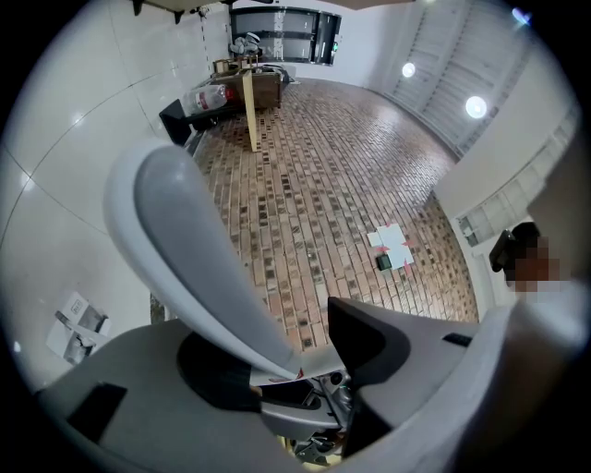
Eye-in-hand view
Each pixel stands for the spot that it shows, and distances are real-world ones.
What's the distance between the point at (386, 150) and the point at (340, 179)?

~94.7cm

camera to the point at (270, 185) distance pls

About 92.4cm.

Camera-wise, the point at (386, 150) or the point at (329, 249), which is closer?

The point at (329, 249) is nearer the lens.

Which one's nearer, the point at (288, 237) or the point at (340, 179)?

I'd say the point at (288, 237).

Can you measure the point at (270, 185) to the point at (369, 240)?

Around 74.9cm, point to point.

